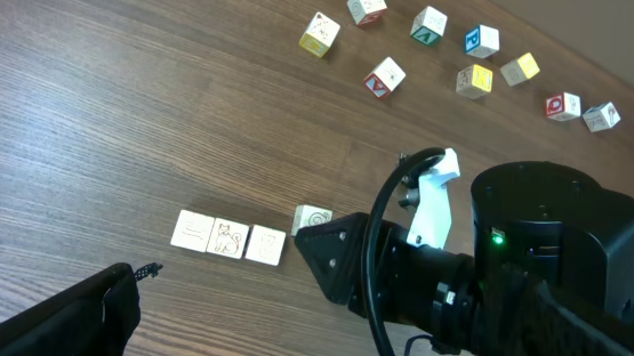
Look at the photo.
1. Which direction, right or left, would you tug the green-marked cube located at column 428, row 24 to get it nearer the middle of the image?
left
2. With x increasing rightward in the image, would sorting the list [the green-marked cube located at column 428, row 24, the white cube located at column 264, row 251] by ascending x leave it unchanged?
no
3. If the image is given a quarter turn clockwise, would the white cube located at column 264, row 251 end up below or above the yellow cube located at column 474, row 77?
above
